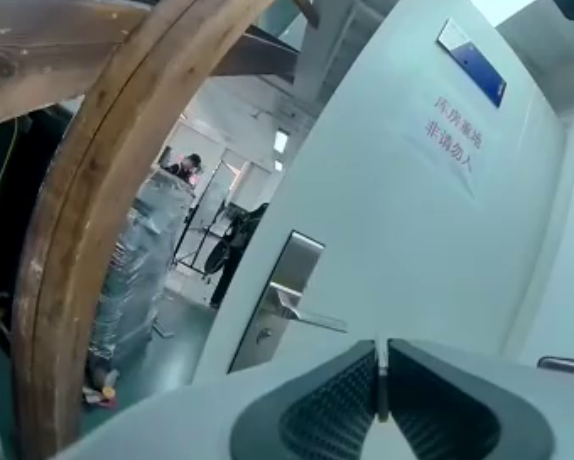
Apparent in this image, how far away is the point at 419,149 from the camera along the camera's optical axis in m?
0.488

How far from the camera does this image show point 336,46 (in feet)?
4.768

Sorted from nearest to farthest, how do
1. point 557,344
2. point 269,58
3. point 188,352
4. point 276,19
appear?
point 557,344 < point 269,58 < point 188,352 < point 276,19

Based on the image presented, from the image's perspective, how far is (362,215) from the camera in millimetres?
487

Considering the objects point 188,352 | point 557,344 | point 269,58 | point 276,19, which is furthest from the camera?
point 276,19

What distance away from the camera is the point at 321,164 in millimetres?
466

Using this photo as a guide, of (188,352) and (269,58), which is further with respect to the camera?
(188,352)

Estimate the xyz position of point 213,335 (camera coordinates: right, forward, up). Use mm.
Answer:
(-141, 469, -191)

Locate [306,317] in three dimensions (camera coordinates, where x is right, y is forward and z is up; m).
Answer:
(0.033, 0.487, -0.169)

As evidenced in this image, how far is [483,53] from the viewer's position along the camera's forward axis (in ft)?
1.588

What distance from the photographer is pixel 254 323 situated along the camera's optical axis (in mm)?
473

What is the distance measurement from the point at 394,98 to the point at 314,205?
28.9cm

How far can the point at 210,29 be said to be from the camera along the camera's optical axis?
0.473 meters

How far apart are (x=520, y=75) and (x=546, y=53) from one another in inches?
26.37

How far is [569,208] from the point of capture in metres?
0.516

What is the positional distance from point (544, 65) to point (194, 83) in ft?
5.329

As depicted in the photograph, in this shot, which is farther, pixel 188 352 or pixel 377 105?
pixel 188 352

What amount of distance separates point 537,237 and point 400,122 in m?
0.655

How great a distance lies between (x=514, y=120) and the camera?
1.716 ft

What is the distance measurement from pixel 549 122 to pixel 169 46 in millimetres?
1178

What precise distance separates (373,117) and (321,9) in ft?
4.212

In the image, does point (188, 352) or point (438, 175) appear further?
point (188, 352)

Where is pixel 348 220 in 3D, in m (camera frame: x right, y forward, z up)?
(0.118, 0.484, 0.018)
